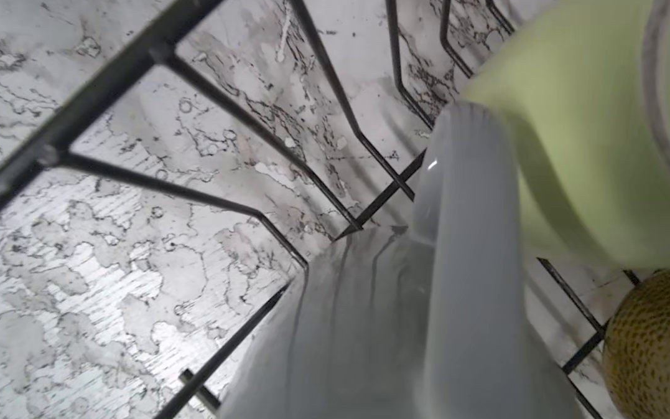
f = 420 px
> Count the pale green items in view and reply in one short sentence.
There is one pale green item.
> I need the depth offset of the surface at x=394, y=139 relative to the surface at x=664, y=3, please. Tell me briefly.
The surface at x=394, y=139 sits 0.129 metres further back.
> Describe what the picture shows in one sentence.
A close-up view of a dark wire rack on a marbled grey-and-white surface, holding a whitish-grey item with a handle, a pale green rounded item and, at the right edge, a speckled yellow-brown one.
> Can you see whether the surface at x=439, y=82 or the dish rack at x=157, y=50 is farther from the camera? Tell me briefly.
The surface at x=439, y=82, I'd say.
